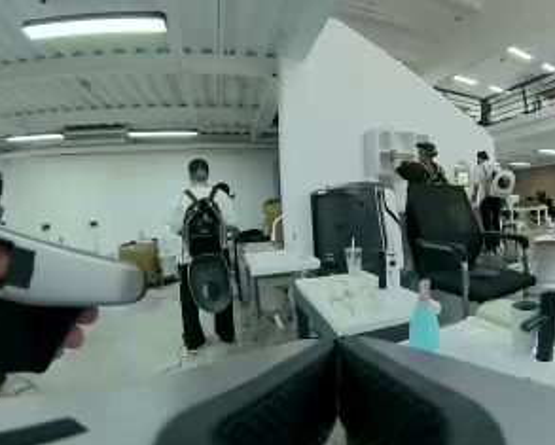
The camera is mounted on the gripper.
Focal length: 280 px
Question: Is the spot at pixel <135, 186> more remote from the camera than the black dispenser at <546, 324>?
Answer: yes

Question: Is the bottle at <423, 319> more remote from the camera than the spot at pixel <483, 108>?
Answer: no

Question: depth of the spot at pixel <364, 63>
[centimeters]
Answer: 347.4 centimeters

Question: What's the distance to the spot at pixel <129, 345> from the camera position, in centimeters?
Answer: 253.8 centimeters

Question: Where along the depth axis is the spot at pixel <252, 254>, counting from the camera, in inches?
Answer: 94.0 inches

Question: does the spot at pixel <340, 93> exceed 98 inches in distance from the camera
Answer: yes

